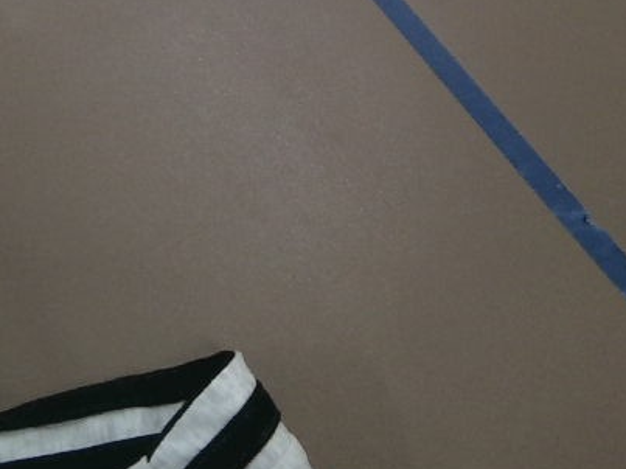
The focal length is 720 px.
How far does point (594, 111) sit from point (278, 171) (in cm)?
11.8

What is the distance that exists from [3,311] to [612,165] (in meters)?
0.219

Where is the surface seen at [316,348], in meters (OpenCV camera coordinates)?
(0.001, 0.037, 0.238)

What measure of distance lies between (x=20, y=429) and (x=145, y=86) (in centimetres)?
13.6

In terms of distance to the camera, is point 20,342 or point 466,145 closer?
point 20,342

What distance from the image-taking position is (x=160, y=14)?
0.294 m

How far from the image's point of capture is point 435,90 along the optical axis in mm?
275

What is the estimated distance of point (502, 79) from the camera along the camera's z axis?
0.906ft

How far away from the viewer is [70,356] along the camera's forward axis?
237mm

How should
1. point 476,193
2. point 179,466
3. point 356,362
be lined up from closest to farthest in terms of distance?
point 179,466 < point 356,362 < point 476,193

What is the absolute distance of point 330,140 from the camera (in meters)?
0.268

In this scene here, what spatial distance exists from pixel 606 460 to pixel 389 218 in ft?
0.325

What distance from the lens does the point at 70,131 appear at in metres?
0.273

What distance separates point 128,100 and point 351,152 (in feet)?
0.300

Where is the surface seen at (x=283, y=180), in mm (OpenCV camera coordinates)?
(-11, -20, 262)

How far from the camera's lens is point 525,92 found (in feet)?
0.897

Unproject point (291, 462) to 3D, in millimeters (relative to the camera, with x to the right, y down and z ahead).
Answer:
(-7, 66, 214)

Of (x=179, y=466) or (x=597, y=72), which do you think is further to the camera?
(x=597, y=72)

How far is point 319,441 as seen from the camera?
8.92 inches

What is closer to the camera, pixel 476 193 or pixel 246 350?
pixel 246 350

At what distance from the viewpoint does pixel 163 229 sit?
25.6 centimetres

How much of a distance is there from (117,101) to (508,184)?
15.2 cm

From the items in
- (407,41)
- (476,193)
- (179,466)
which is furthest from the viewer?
(407,41)
